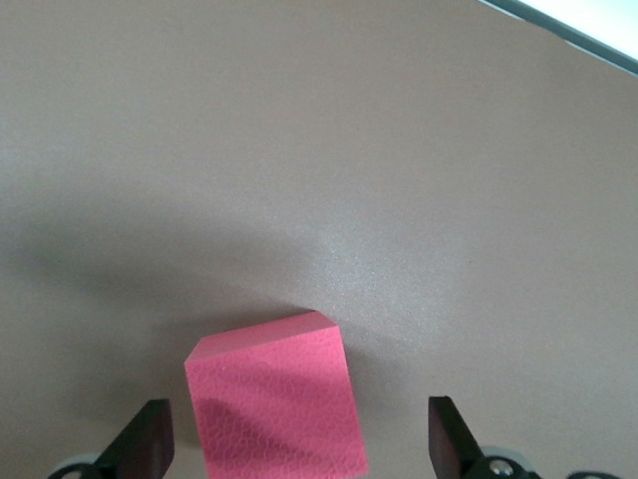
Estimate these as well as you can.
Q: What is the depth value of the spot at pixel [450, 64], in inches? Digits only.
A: 9.5
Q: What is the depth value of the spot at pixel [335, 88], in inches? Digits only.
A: 9.1
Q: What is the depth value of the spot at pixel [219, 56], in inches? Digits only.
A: 8.9
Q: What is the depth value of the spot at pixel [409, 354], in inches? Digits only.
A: 9.0
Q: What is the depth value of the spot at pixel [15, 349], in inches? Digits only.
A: 8.1
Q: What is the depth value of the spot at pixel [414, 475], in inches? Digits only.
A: 8.9
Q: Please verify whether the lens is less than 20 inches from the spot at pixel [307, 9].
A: yep
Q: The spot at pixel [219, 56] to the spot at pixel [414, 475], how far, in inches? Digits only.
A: 9.5
